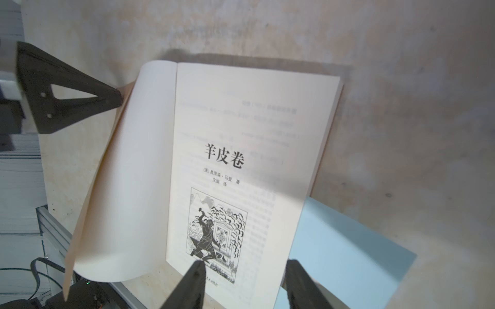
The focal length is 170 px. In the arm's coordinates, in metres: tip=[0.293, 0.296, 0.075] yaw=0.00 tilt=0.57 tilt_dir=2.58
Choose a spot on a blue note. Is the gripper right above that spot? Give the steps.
Blue note: at (348, 254)
Where the gripper would land: (281, 220)
Error right in the image ≈ 0.047 m
Error up in the image ≈ -0.013 m
Image right, in the arm's axes = (cos(yaw), sin(yaw)) = (cos(0.00), sin(0.00)) = (1.000, 0.000)
Image up, in the arm's axes = (-sin(yaw), cos(yaw)) = (0.000, 1.000)
Move = error right × image right + error up × image up = 0.047 × (1.000, 0.000) + (-0.013) × (0.000, 1.000) = (0.047, -0.013) m
New position = tip + move = (0.293, 0.296) + (0.047, -0.013) = (0.340, 0.283) m
Distance to move = √(0.047² + (-0.013)²) = 0.049 m
Lined up (within 0.02 m)? 0.049 ≥ 0.02, so no
